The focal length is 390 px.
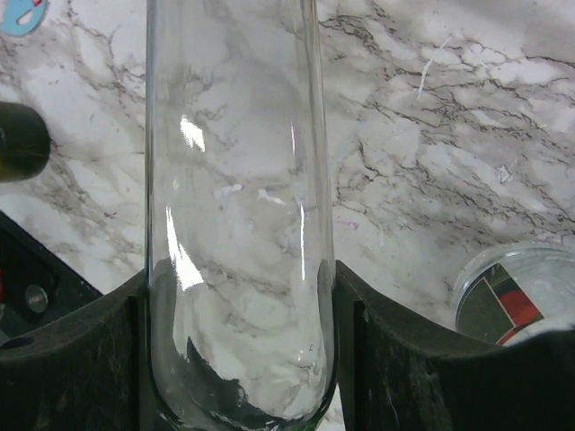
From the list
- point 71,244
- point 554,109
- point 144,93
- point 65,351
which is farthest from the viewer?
point 71,244

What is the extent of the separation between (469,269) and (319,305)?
0.19 m

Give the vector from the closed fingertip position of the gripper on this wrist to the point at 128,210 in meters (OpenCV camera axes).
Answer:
(-0.128, -0.024, 0.192)

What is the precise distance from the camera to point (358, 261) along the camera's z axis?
290mm

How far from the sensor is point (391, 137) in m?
0.27

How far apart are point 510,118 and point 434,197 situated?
0.07 metres

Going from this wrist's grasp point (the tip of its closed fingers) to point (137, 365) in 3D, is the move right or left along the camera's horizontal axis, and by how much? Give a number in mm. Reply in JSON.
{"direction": "left", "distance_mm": 24}

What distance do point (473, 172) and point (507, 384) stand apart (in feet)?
0.79

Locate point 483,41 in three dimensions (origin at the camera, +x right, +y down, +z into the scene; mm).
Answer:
(120, -107, 245)

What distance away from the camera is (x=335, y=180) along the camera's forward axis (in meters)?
0.28

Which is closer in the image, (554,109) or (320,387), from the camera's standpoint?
(320,387)

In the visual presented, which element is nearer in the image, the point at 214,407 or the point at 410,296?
the point at 214,407

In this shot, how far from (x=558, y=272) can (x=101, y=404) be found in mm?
206

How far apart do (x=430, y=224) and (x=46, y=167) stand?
0.34m

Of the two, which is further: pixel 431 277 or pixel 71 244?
pixel 71 244

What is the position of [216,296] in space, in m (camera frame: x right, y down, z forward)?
(-0.020, 0.023, 0.111)

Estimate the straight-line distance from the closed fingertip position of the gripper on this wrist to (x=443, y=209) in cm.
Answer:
16.9

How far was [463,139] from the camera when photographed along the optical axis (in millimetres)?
257

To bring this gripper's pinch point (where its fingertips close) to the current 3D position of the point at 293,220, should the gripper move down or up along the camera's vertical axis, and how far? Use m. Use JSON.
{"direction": "up", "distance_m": 0.018}

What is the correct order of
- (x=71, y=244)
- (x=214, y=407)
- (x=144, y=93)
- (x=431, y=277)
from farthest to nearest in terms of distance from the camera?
(x=71, y=244), (x=144, y=93), (x=431, y=277), (x=214, y=407)

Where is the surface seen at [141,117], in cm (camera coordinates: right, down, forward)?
(-12.3, -8.3, 32.1)

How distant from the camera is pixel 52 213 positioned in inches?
14.45

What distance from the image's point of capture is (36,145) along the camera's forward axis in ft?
1.11

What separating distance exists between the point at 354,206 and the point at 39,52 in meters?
0.31

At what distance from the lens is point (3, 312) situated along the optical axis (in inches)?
16.07

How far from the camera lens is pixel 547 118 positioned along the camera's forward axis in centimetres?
24.2

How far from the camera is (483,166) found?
0.26 m
